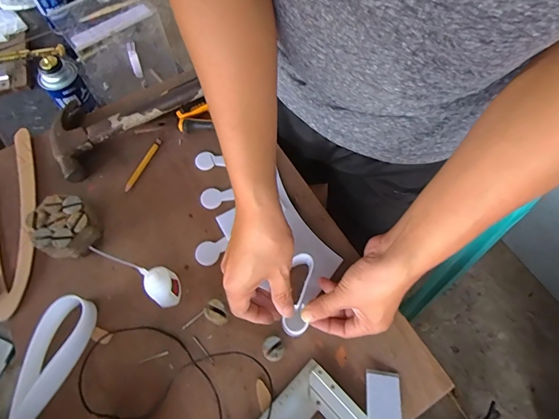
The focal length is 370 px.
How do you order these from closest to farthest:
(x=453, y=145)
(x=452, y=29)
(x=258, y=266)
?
(x=452, y=29) → (x=258, y=266) → (x=453, y=145)

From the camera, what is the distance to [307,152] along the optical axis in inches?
21.43

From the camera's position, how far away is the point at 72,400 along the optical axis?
1.418 ft

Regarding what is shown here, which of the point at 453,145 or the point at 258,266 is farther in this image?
the point at 453,145

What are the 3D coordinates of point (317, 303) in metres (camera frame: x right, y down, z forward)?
(0.043, 0.105, 0.424)

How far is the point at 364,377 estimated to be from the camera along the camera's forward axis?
0.45m

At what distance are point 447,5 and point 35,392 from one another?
525 mm

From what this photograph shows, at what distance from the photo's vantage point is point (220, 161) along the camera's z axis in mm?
550

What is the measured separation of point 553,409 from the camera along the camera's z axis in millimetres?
1105

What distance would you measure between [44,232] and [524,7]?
1.693ft

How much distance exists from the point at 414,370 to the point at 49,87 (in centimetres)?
72.9

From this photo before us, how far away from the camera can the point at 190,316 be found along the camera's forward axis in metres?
0.47

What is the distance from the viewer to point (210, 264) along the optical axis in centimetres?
49.8

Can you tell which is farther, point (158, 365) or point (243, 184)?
point (158, 365)

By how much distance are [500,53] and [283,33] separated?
0.20 metres

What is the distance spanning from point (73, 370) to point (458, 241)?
44.5cm

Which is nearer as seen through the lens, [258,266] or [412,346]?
[258,266]

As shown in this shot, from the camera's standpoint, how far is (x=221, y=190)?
541 mm

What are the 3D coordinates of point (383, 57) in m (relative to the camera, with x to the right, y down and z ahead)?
(0.089, -0.130, 0.307)

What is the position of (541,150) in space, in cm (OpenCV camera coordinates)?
(20.2, -4.6, 28.3)

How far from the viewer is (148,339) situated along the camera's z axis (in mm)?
461

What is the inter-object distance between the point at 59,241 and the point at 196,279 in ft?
0.56

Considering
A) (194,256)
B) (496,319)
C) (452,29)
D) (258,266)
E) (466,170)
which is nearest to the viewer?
(452,29)
